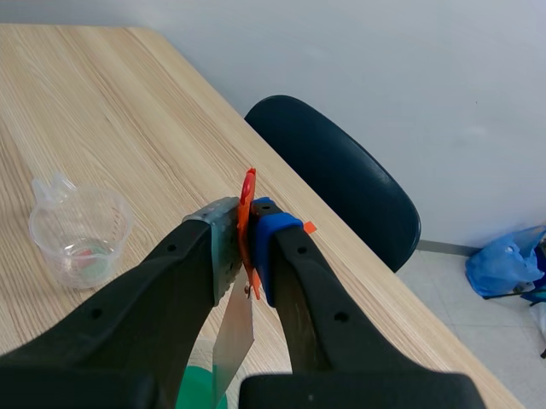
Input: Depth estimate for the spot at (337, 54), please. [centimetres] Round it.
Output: 91
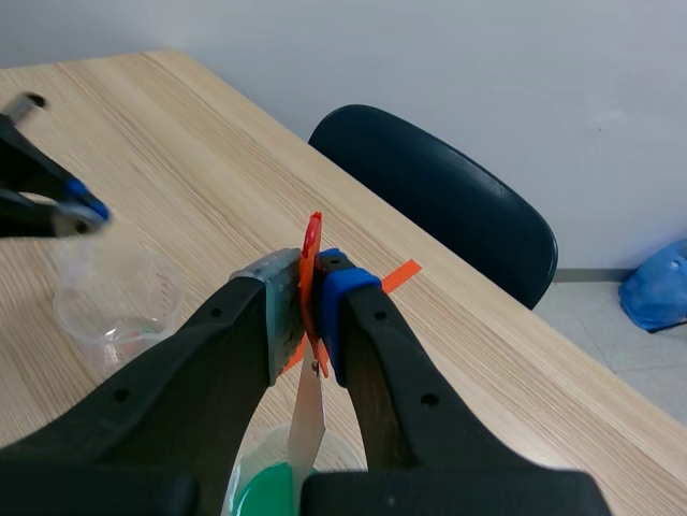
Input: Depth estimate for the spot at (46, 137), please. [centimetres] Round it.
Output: 56
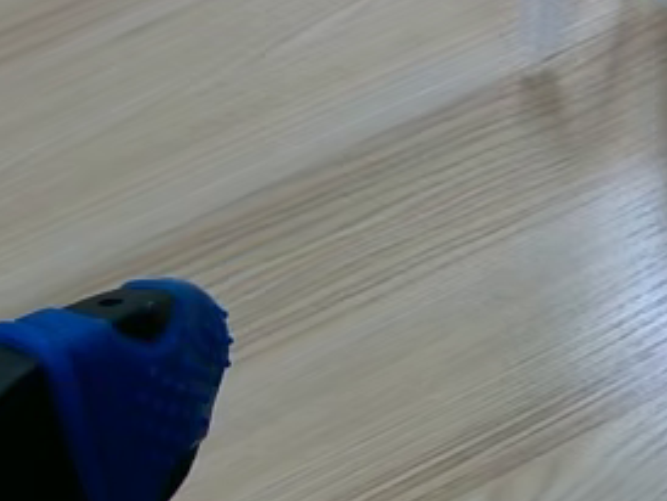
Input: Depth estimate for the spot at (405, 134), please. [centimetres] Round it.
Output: 40
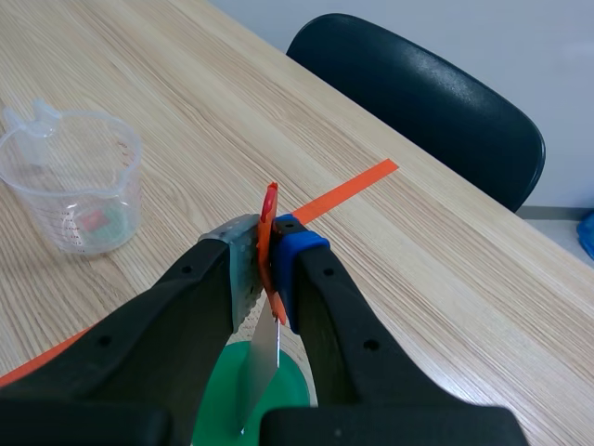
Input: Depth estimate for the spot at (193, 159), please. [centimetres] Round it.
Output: 40
